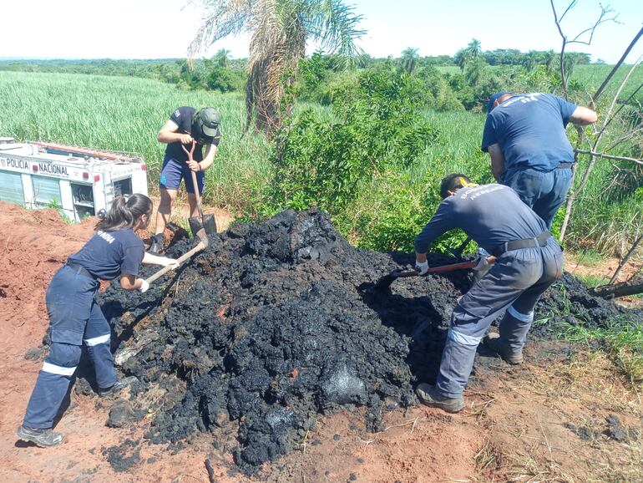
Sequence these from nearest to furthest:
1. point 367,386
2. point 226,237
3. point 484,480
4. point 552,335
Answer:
point 484,480 → point 367,386 → point 552,335 → point 226,237

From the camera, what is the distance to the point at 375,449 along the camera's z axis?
3.12 m

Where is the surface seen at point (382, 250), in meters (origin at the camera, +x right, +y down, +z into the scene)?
(0.69, 0.10, 5.57)

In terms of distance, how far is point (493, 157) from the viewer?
4.14 m

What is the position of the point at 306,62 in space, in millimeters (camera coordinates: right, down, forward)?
(-194, -2245, 6148)

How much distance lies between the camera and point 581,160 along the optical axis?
28.5ft

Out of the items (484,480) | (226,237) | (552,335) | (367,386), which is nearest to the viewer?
(484,480)

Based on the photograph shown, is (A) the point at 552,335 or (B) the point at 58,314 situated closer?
(B) the point at 58,314

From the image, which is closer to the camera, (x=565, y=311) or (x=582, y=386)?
(x=582, y=386)

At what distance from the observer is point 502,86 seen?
2181 cm

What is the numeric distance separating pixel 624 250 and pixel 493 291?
5059mm

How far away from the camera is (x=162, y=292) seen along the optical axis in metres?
4.91

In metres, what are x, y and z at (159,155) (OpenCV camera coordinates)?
(-3.17, -1.68, 9.63)

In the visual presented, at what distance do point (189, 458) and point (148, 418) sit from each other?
0.62m

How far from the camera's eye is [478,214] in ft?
10.8

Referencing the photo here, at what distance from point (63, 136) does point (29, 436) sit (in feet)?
31.5

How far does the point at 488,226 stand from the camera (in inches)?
129

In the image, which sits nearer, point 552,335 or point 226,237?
point 552,335

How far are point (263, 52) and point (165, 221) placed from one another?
16.5ft

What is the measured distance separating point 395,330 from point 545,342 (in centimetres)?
135

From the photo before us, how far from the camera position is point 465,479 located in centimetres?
288

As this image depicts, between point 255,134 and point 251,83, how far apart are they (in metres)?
1.21

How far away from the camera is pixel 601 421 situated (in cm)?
325
